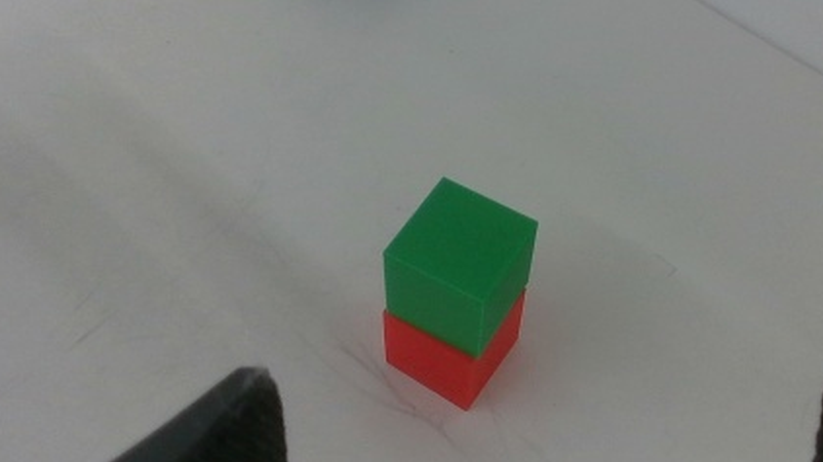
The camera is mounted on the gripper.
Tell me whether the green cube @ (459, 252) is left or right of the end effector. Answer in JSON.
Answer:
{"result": "left"}
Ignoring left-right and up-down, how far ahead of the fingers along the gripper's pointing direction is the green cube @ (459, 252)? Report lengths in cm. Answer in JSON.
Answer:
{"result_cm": 25.0}
